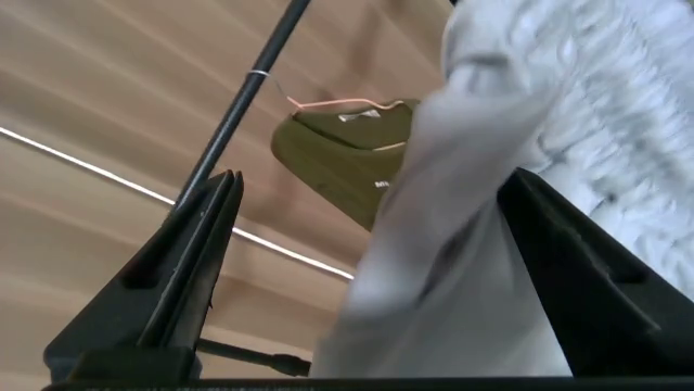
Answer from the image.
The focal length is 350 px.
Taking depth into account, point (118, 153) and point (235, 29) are 11.2 in apart.
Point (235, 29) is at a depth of 23.8 in.
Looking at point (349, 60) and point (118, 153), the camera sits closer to point (118, 153).
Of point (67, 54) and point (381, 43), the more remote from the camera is point (381, 43).
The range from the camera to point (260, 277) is 29.0 in.
